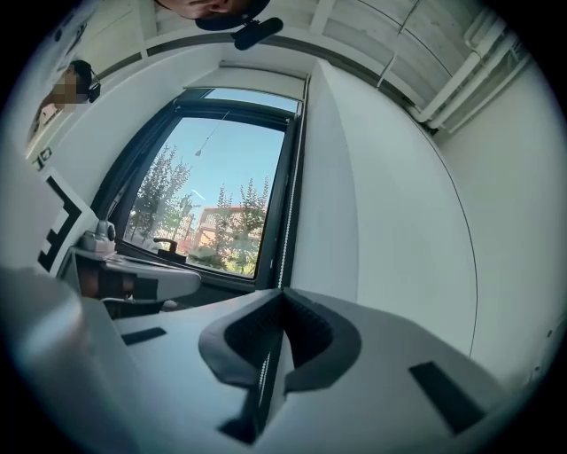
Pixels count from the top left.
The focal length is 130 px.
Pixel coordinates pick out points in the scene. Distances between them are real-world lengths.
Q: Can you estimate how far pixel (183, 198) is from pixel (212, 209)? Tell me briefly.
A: The distance from pixel (212, 209) to pixel (183, 198) is 5.3 inches.
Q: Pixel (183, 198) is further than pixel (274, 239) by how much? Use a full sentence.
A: The distance from the camera to pixel (183, 198) exceeds that to pixel (274, 239) by 3.1 inches.
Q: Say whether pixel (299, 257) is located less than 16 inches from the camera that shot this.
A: yes
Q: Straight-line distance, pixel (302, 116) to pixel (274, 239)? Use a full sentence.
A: Measured point to point, pixel (302, 116) and pixel (274, 239) are 23.1 inches apart.
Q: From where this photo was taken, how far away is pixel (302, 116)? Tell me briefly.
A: Pixel (302, 116) lies at roughly 20.8 inches from the camera.
